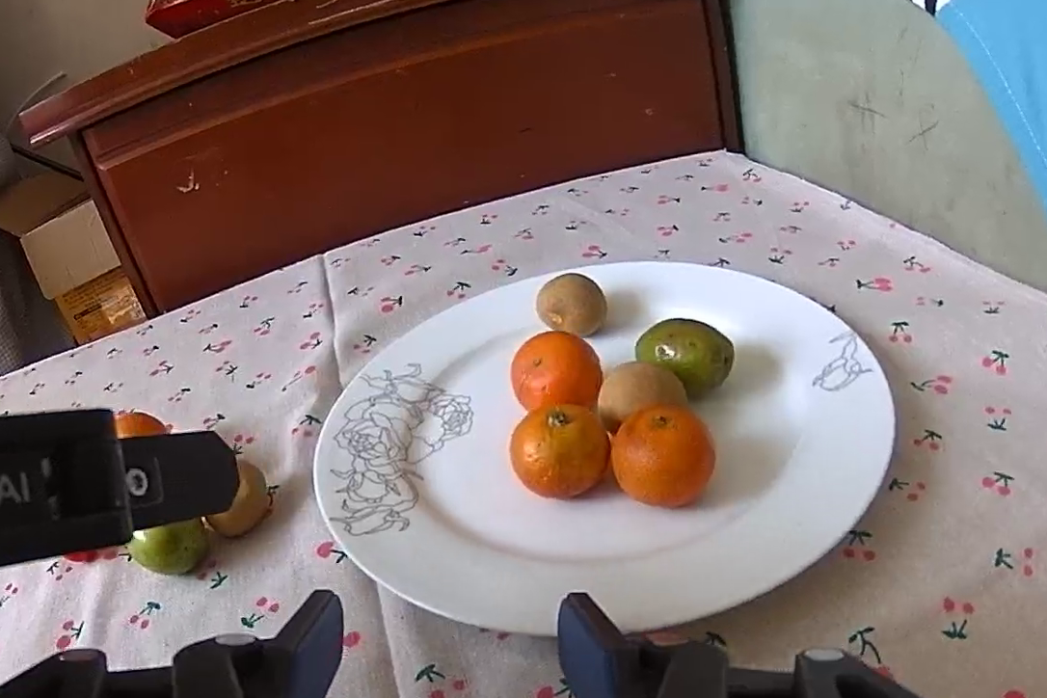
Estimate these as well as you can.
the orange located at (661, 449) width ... 1.2 in.
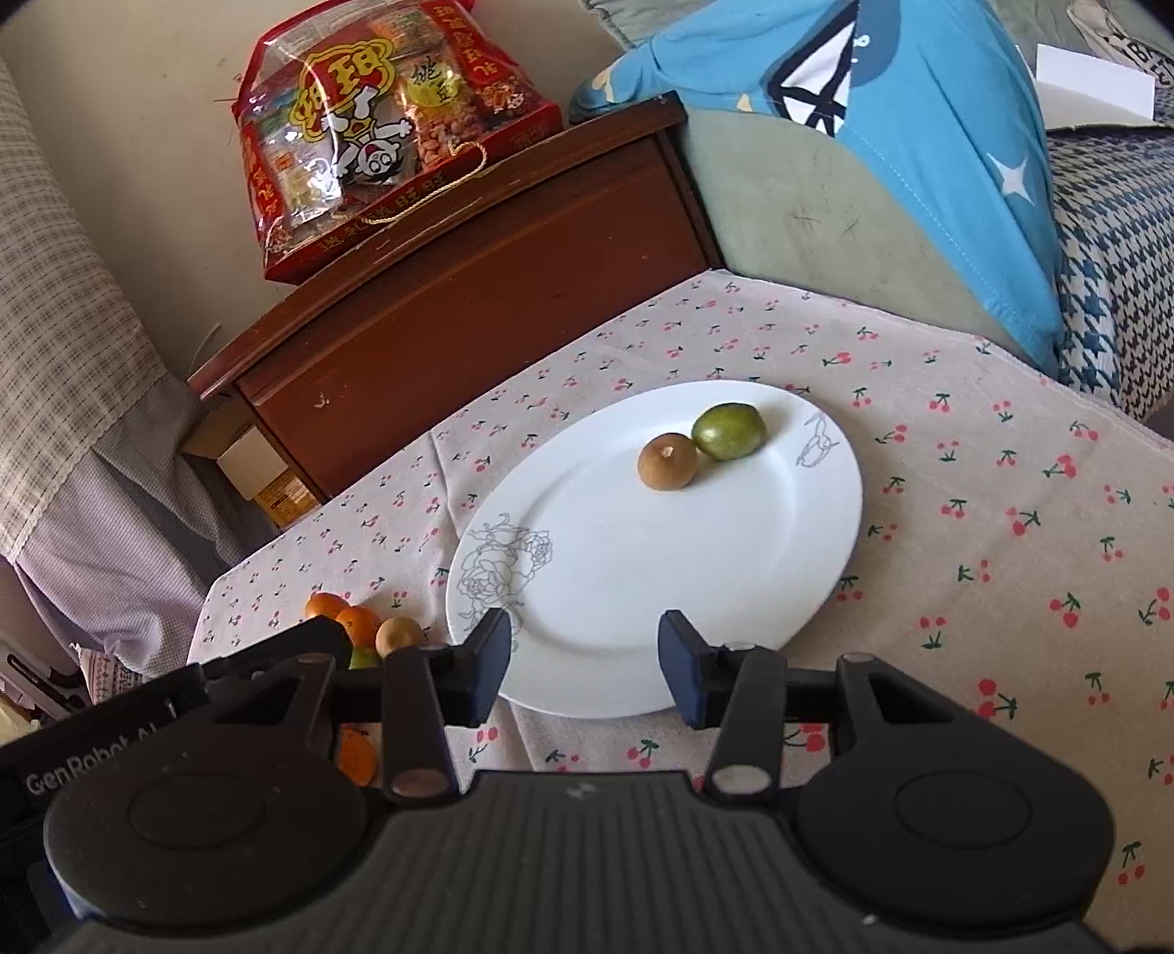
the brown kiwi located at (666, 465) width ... 1.2 in.
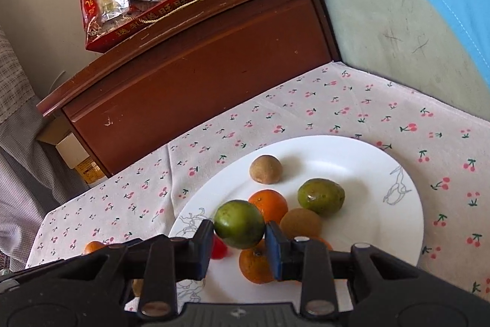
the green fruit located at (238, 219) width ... 1.1 in.
